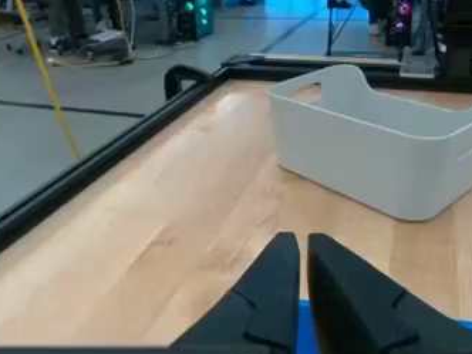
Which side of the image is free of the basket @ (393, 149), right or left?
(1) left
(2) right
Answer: (1)
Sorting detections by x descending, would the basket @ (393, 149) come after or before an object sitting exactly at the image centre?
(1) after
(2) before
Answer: (2)
